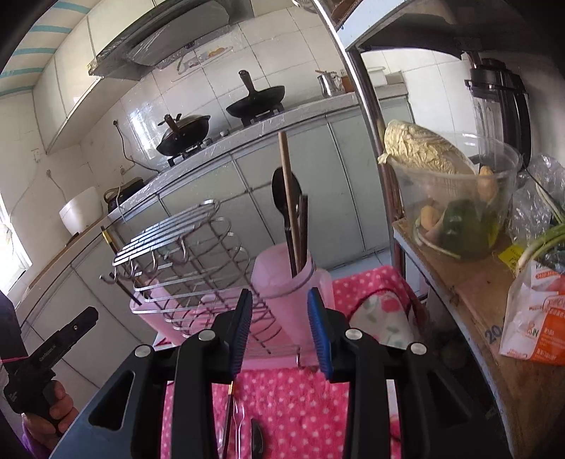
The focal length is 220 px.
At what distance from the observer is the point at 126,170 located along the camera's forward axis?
1.303 metres

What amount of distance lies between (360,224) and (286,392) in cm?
84.7

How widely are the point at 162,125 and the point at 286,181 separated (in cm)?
147.9

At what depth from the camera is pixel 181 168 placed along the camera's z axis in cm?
80.4

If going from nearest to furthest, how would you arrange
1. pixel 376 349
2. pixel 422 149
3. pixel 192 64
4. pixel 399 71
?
pixel 376 349 < pixel 422 149 < pixel 399 71 < pixel 192 64

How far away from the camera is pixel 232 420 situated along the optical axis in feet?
0.731

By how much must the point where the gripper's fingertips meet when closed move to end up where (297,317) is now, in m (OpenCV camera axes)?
(0.015, 0.042, 0.083)

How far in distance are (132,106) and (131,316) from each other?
139.9 centimetres

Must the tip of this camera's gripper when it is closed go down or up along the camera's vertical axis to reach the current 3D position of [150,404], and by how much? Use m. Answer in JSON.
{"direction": "down", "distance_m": 0.017}

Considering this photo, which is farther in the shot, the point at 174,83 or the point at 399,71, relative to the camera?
the point at 174,83

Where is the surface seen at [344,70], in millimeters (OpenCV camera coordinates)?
(401, -1074, 1021)

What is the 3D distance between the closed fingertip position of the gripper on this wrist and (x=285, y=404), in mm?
207

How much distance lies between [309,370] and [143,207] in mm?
1000

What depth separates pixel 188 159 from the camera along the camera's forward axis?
0.783 metres

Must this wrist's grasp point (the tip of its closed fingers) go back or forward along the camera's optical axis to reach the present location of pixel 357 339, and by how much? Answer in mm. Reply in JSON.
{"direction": "back", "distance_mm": 55}

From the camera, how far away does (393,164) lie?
0.904ft

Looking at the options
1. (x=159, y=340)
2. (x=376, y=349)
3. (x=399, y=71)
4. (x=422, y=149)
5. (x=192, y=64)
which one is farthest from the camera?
(x=192, y=64)

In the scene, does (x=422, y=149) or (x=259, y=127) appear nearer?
(x=422, y=149)

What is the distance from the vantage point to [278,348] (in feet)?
0.887

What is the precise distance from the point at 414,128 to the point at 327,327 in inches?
12.93

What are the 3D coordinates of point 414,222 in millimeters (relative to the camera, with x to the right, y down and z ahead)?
(243, -31, 343)

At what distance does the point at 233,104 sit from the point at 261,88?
0.384m

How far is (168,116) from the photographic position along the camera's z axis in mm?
683

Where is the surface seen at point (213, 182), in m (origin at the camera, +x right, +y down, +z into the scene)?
(-0.281, -0.240, 0.849)

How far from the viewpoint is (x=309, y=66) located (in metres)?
1.021

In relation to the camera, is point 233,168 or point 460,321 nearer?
point 460,321

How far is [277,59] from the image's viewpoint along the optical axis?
1000mm
